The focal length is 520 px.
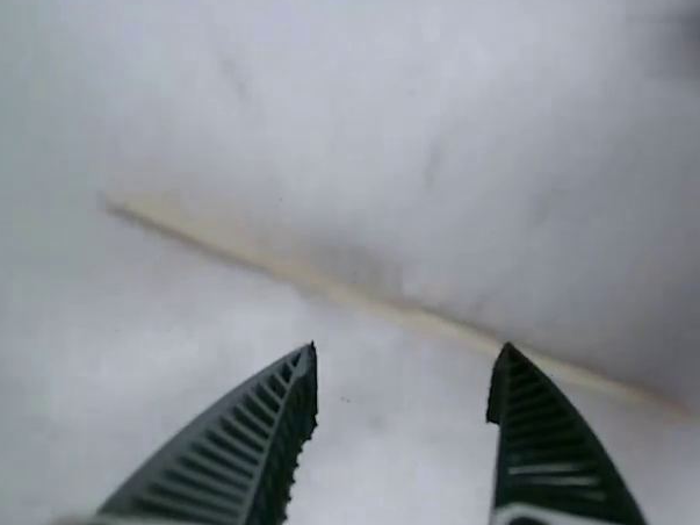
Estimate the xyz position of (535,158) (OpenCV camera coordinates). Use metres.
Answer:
(0.054, -0.030, 0.153)

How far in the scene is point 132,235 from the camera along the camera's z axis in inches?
6.25

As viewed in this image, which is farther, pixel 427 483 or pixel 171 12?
pixel 427 483

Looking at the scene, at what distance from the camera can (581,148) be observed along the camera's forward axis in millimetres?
153

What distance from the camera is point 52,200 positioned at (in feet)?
0.515

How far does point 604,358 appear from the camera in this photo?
0.165m

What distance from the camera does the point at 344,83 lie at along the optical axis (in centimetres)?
15.0

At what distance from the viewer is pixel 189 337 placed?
0.164m

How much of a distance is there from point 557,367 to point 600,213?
0.049 m

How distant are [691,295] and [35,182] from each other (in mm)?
201

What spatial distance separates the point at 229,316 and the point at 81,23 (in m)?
0.094

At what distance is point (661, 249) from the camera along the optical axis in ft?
0.520

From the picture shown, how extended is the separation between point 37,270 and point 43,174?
0.096 ft

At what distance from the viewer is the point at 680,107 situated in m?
0.151

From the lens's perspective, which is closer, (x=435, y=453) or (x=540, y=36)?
(x=540, y=36)

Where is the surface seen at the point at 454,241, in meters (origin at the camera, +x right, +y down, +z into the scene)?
(0.031, -0.006, 0.158)

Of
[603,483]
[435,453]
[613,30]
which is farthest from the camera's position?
[435,453]

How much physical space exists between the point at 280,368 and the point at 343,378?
5.0cm

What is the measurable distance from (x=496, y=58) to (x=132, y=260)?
12.2 cm

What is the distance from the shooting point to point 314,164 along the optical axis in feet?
0.506

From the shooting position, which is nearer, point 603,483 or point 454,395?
point 603,483

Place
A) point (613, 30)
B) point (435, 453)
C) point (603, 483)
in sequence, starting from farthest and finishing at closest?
point (435, 453) → point (613, 30) → point (603, 483)

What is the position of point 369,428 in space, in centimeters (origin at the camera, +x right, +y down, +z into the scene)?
(0.6, 5.4, 17.0)
